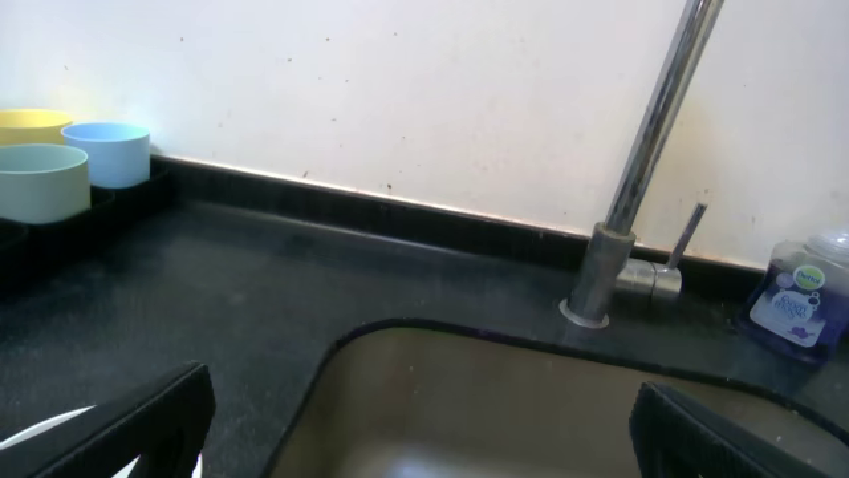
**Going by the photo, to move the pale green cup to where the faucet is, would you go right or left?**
right

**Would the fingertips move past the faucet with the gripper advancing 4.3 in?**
no

